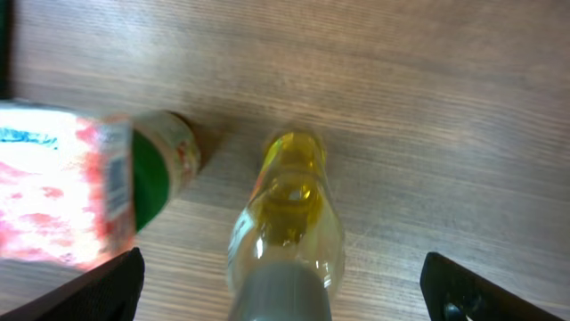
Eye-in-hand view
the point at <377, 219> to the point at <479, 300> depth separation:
6.7 inches
